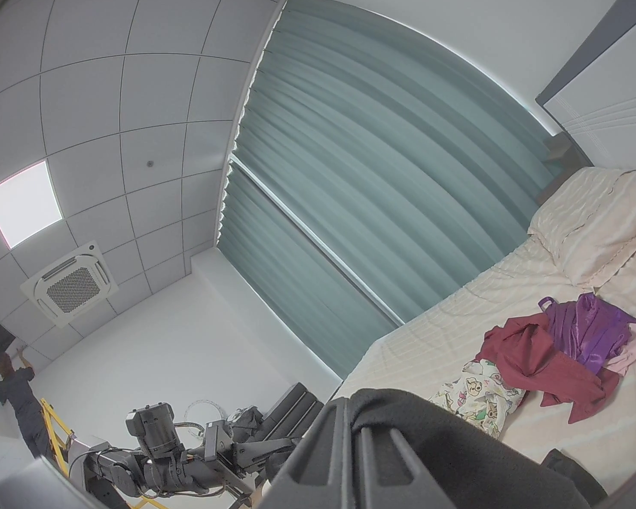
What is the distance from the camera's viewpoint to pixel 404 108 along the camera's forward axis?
128.2cm

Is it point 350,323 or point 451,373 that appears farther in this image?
point 350,323

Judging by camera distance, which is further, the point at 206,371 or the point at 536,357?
the point at 206,371

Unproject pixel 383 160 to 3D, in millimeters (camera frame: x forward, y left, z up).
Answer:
(1501, -448, 682)

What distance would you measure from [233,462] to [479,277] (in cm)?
132.9

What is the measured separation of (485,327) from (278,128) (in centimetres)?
218.2

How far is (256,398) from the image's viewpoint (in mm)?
2541

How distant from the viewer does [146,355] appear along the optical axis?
2.411m

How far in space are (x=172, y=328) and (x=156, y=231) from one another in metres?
1.365

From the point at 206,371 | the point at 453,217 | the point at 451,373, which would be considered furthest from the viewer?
the point at 206,371

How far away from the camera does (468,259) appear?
1.352 m

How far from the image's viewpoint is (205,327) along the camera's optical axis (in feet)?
9.690

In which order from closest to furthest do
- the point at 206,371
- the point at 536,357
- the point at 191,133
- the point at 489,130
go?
1. the point at 536,357
2. the point at 489,130
3. the point at 191,133
4. the point at 206,371

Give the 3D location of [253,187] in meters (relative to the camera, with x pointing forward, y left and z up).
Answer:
(2.460, 0.723, 0.751)

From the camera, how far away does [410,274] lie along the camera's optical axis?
1683 millimetres

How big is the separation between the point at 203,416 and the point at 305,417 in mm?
1298

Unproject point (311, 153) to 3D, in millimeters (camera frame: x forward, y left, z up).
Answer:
(1848, 69, 859)

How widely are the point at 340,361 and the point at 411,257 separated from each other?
183.7cm

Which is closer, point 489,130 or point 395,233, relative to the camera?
point 489,130

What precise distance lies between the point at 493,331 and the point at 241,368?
3.015 m

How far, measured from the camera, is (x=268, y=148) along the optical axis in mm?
2118

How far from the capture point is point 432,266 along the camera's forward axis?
1.547 m

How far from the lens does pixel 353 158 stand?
64.40 inches
